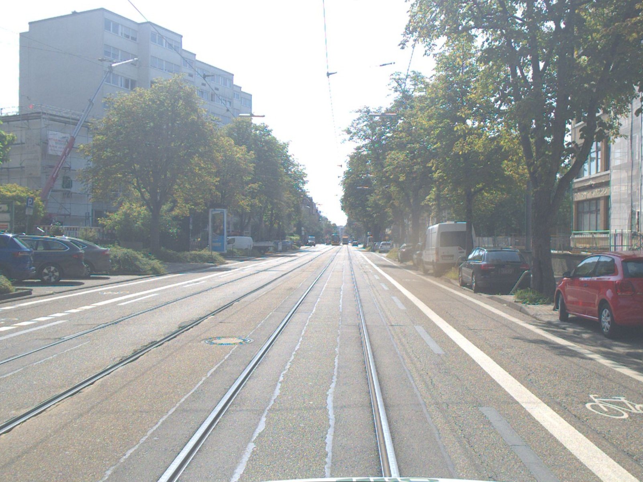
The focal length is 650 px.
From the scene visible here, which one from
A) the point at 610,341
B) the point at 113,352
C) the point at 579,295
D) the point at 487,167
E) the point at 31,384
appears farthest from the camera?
the point at 487,167

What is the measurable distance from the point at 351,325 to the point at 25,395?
6.21 meters

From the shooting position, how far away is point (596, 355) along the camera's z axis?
9.11 metres

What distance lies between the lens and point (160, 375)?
737cm

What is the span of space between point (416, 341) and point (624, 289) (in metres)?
3.85

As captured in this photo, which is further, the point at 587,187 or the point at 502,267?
the point at 587,187

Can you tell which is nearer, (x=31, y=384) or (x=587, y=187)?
(x=31, y=384)

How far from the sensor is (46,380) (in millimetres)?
7108

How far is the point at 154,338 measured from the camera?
10110 mm

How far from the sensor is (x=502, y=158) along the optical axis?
25713 mm

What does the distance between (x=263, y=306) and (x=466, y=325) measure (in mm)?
4887

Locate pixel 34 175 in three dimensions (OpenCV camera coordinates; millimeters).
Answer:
(-24827, -5434, 57515)

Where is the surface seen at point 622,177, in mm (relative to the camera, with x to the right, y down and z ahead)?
(18225, -3672, 38437)

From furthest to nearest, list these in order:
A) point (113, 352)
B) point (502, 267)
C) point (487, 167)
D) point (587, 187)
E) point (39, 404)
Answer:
point (587, 187) > point (487, 167) > point (502, 267) > point (113, 352) > point (39, 404)

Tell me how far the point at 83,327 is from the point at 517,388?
25.0 ft

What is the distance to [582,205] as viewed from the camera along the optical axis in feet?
166

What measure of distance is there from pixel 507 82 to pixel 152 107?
2730 cm

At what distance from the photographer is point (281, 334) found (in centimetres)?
1094

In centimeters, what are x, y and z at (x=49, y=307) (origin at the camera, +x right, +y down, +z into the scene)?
(-615, 143, 1500)

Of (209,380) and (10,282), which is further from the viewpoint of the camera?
(10,282)

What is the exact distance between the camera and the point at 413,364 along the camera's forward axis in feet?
26.1

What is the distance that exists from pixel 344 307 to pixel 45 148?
51394 millimetres

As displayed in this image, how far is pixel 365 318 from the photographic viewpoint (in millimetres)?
12689
